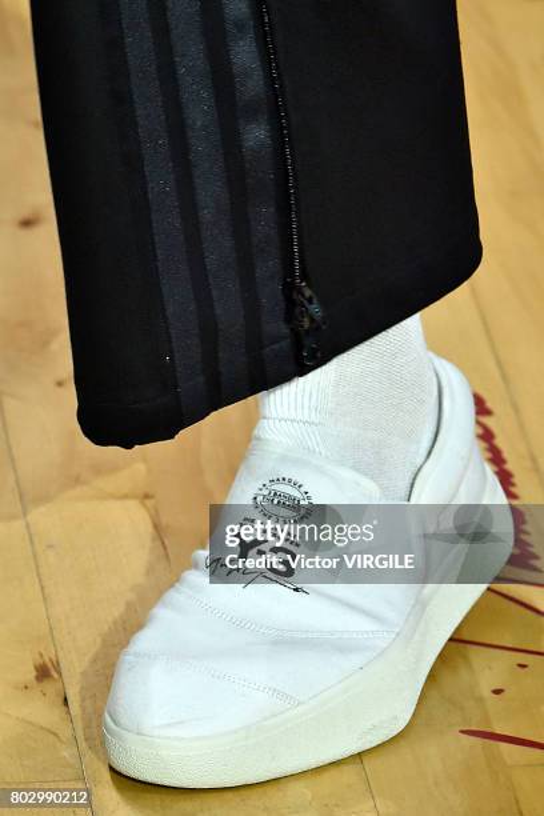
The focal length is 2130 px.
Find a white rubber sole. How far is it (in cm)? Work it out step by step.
Position in the image: (328, 710)
Opposite edges: (136, 778), (508, 554)
Span in the image = sqrt((508 - 136)^2 + (778 - 554)^2) = 434 px
Actual span: about 22.9 cm
Distance from the camera = focal length * actual span / span in the image = 2130 * 22.9 / 434 = 112.4 cm
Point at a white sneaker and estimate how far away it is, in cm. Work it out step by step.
Position in the image: (292, 642)
Opposite edges: (136, 778), (484, 466)
Span in the image = sqrt((484 - 136)^2 + (778 - 466)^2) = 467 px
Actual span: about 24.7 cm
Distance from the camera = focal length * actual span / span in the image = 2130 * 24.7 / 467 = 112.7 cm
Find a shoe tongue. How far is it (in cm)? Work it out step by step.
Position in the image: (295, 483)
Opposite edges: (236, 478), (379, 490)
Span in the image = sqrt((379 - 236)^2 + (490 - 478)^2) = 144 px
Actual span: about 7.8 cm
Distance from the camera = focal length * actual span / span in the image = 2130 * 7.8 / 144 = 115.4 cm
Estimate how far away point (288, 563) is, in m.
1.144
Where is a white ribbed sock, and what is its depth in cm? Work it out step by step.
Position in the image: (363, 408)
Opposite edges: (255, 436), (436, 390)
Span in the image = sqrt((436 - 255)^2 + (436 - 390)^2) = 187 px
Actual span: about 10.3 cm
Distance from the camera = focal length * actual span / span in the image = 2130 * 10.3 / 187 = 117.3 cm
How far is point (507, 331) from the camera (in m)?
1.437
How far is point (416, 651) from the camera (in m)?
1.164
